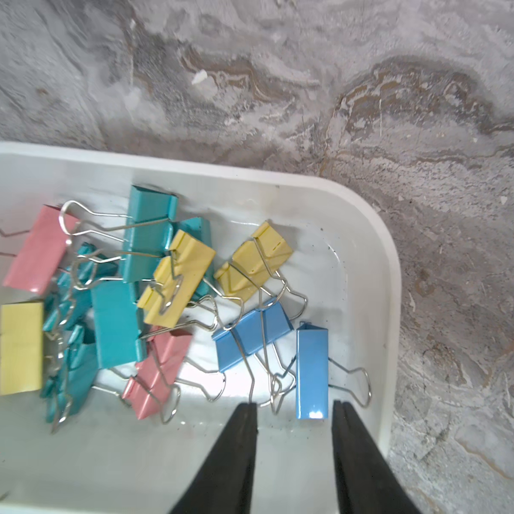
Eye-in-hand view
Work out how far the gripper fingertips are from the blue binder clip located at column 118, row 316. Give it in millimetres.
about 142 millimeters

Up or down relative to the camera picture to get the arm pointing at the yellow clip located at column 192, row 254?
up

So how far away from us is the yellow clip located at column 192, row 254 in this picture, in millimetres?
about 171 millimeters

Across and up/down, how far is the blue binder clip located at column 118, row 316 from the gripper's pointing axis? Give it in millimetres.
left: 114 millimeters / down: 26 millimeters

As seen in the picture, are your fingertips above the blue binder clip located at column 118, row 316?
no

